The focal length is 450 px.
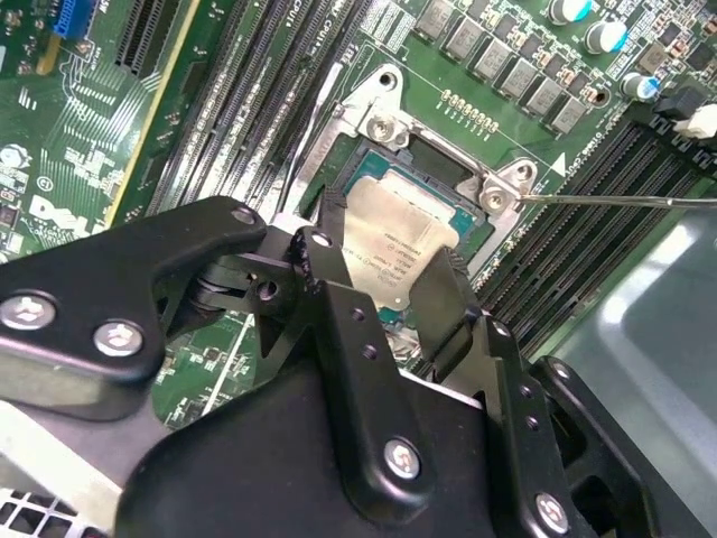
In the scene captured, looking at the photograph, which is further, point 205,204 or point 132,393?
point 205,204

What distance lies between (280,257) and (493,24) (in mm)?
95

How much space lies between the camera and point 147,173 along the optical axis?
0.426 feet

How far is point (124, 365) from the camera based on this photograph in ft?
0.198

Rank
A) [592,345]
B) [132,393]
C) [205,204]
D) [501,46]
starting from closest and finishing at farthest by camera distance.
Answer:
[132,393] → [205,204] → [501,46] → [592,345]

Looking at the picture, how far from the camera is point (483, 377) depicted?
0.104m

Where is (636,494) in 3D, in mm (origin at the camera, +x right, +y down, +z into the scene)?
(58, 47, 90)

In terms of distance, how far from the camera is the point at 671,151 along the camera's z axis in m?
0.147

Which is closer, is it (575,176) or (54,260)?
(54,260)

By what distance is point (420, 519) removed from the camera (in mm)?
65

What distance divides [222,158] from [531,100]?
0.332 feet

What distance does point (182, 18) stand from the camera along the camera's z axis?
0.428 feet

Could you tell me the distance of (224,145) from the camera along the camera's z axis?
0.145 m

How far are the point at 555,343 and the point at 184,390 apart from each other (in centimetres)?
16.3

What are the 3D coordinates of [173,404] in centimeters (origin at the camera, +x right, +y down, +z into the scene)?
(-8.3, 6.3, 20.0)

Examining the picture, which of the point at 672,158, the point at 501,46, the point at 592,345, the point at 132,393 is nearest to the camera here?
the point at 132,393

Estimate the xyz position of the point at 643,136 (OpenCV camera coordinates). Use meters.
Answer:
(0.096, -0.044, 0.148)

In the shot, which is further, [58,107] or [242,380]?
[242,380]

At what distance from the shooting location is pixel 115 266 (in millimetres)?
75

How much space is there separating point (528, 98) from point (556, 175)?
31 millimetres

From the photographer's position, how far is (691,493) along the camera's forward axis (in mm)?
124

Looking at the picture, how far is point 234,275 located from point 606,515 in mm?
97

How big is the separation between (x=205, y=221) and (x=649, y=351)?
6.11 inches
